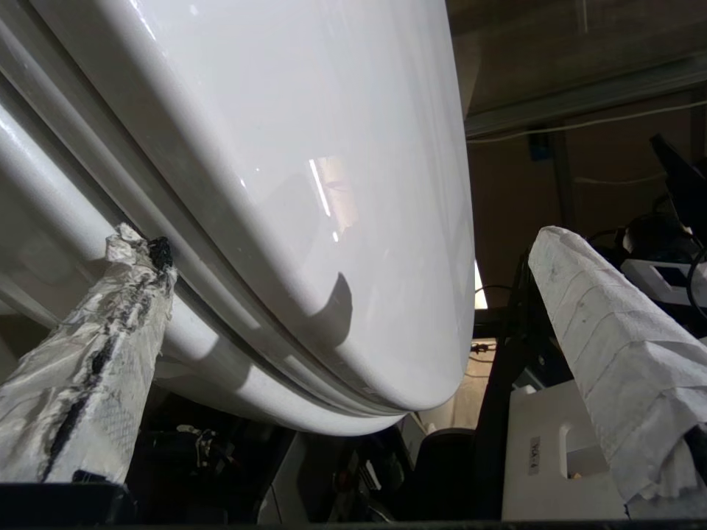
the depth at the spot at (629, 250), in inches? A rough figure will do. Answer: I'd estimate 25in.
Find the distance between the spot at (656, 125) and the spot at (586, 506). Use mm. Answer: Estimated: 1069mm.
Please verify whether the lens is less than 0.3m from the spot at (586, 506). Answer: No.
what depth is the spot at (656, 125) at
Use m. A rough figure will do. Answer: Roughly 1.16m from the viewpoint.
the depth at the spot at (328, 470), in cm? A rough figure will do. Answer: Maybe 53cm.
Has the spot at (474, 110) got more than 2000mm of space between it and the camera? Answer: No.
